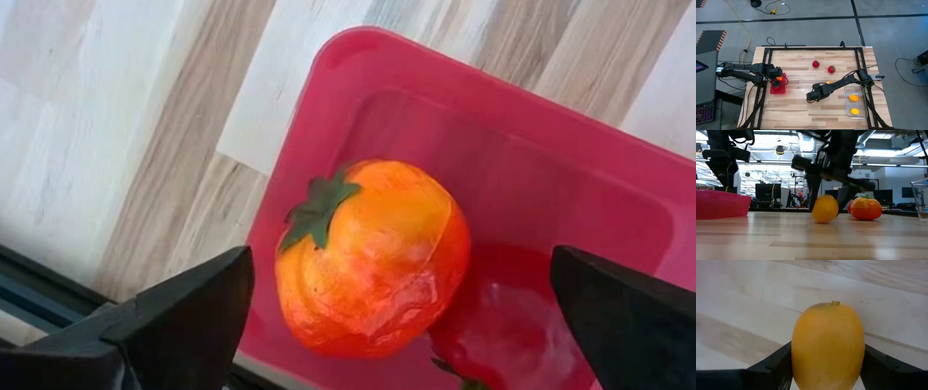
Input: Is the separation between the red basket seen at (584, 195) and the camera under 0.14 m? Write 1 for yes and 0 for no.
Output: 0
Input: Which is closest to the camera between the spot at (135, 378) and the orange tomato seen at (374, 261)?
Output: The spot at (135, 378) is nearer the lens.
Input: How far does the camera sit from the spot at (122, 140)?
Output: Its depth is about 0.222 m.
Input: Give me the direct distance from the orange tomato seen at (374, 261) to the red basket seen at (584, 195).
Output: Best guess: 0.128 m.
